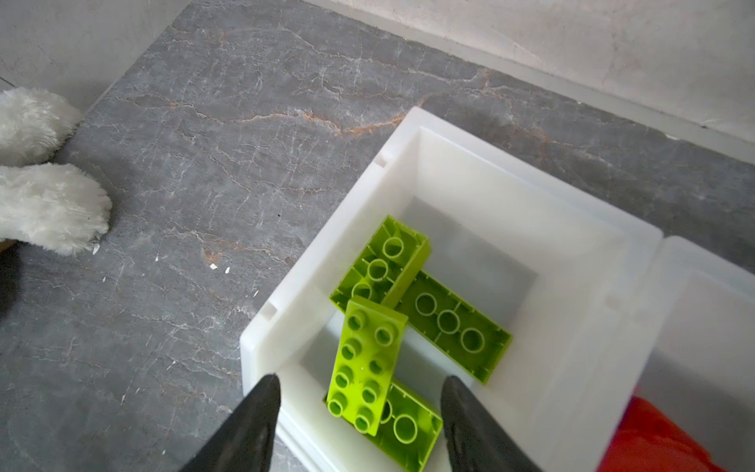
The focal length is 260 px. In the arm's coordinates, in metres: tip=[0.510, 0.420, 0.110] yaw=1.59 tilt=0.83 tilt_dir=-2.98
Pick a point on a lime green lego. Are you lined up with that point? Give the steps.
Lime green lego: at (373, 325)
Where the gripper would land if lowered vertically: (371, 371)
Offset right in the picture: about 0.002 m
Offset up in the picture: about 0.021 m
Picture right, in the arm's axes = (cos(yaw), sin(yaw)) = (cos(1.59), sin(1.59)) = (-0.019, 1.000)
Picture up, in the arm's axes = (-sin(yaw), cos(yaw)) = (-1.000, -0.019)
Move = offset right * picture right + offset up * picture up = 0.002 * (-0.019, 1.000) + 0.021 * (-1.000, -0.019) = (-0.021, 0.002) m
Goal = tip + move = (0.510, 0.420) + (-0.021, 0.002) = (0.489, 0.422) m
Length of the move = sqrt((-0.021)^2 + 0.002^2) = 0.021 m
Lined up (within 0.02 m)? 0.021 >= 0.02, so no
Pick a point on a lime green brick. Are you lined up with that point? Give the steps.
Lime green brick: at (446, 320)
Where the gripper would land if lowered vertically: (371, 371)
Offset right in the picture: about 0.044 m
Offset up in the picture: about 0.025 m
Picture right, in the arm's axes = (cos(yaw), sin(yaw)) = (cos(1.59), sin(1.59)) = (-0.019, 1.000)
Picture up, in the arm's axes = (-sin(yaw), cos(yaw)) = (-1.000, -0.019)
Move = offset right * picture right + offset up * picture up = 0.044 * (-0.019, 1.000) + 0.025 * (-1.000, -0.019) = (-0.026, 0.044) m
Goal = tip + move = (0.510, 0.420) + (-0.026, 0.044) = (0.484, 0.464) m
Length of the move = sqrt((-0.026)^2 + 0.044^2) = 0.051 m
Lined up (within 0.02 m)? 0.051 >= 0.02, so no
